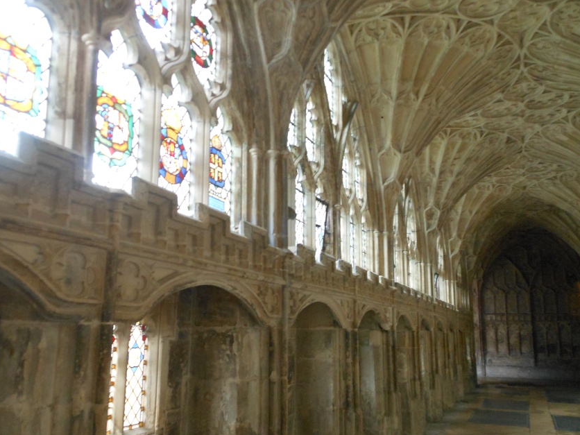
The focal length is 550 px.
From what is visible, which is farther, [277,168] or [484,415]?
[484,415]

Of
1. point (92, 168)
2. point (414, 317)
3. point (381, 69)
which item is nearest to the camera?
point (92, 168)

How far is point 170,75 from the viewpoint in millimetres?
5530

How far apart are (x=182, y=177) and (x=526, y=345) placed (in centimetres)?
3156

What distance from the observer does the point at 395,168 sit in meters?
12.7

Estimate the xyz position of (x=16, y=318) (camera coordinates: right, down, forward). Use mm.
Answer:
(-1869, 687, 3678)

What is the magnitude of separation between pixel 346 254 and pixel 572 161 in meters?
11.2

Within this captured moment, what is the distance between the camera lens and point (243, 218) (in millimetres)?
6761

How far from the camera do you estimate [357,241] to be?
1173cm

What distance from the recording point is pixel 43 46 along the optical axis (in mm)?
4256

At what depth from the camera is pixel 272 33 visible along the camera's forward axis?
7237 millimetres

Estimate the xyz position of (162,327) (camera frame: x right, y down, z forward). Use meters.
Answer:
(-1.41, 1.22, 5.99)

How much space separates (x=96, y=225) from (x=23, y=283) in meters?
0.77

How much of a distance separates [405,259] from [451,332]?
21.6 ft

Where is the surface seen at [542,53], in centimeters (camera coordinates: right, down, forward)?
(560, -364, 1231)

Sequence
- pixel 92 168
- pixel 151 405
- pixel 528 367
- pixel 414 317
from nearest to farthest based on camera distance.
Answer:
pixel 92 168 → pixel 151 405 → pixel 414 317 → pixel 528 367

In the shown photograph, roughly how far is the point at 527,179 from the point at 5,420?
21.5 metres

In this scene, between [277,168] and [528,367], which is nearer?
[277,168]

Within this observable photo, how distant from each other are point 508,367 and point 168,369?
101 feet

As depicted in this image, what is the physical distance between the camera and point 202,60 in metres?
6.45

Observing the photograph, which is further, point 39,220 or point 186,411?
point 186,411

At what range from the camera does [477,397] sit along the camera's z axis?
21011 millimetres

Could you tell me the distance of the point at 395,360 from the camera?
11.6m
